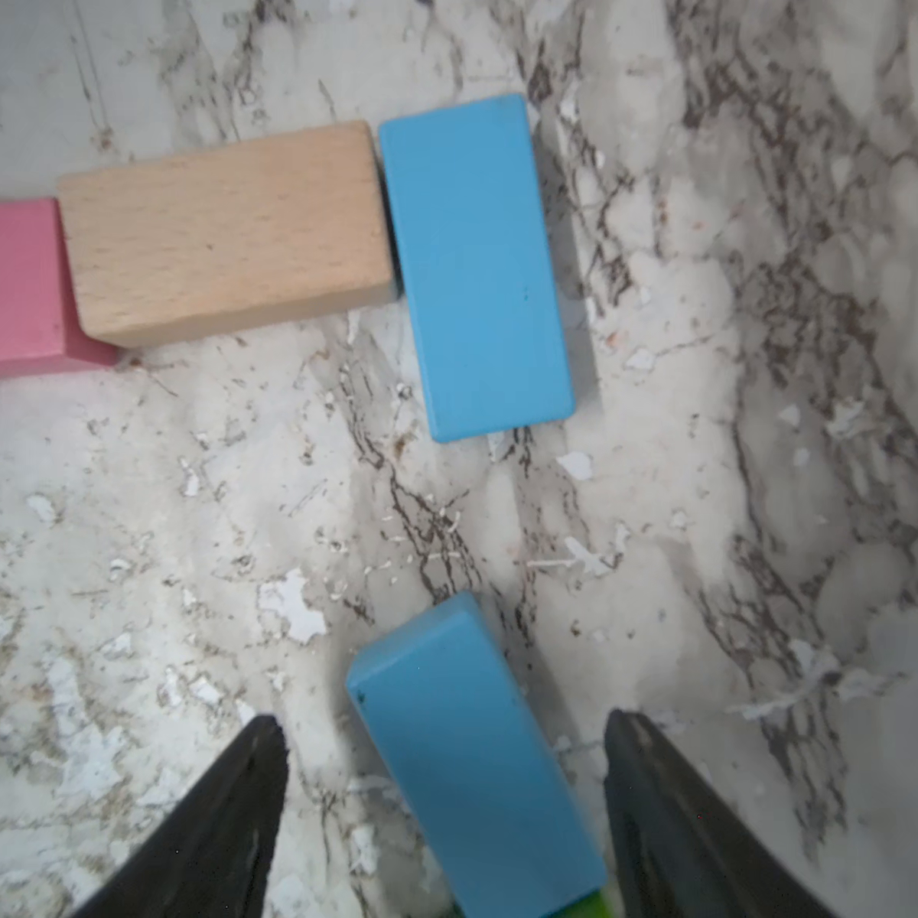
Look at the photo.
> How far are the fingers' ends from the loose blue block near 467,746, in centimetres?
0.8 centimetres
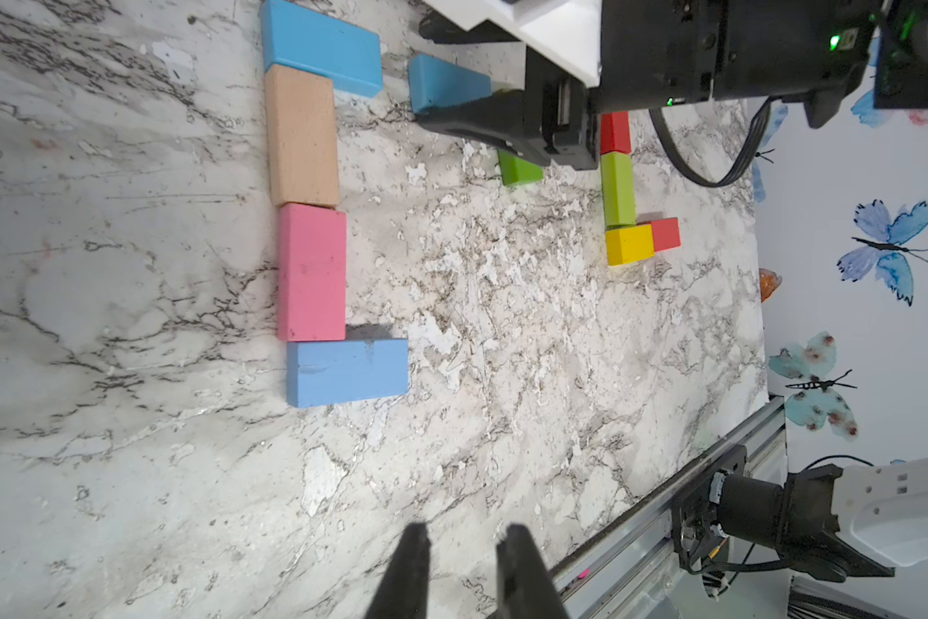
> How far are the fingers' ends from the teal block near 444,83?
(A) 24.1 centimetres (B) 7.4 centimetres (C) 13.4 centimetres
(A)
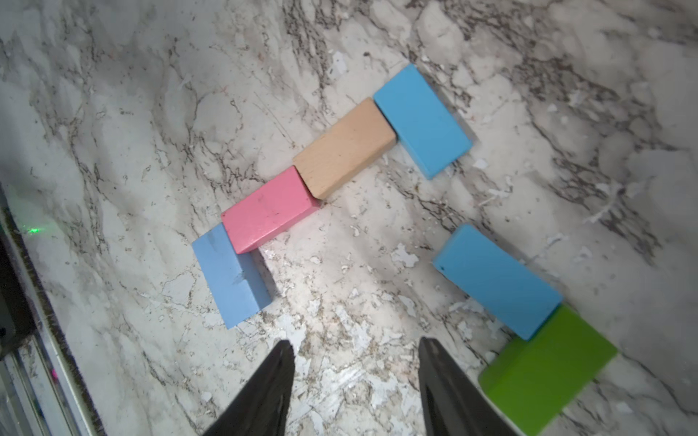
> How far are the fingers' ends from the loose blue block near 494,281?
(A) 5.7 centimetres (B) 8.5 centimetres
(B)
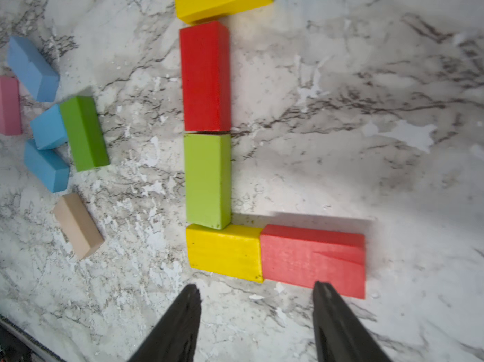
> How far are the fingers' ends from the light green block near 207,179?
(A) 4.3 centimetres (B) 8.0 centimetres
(B)
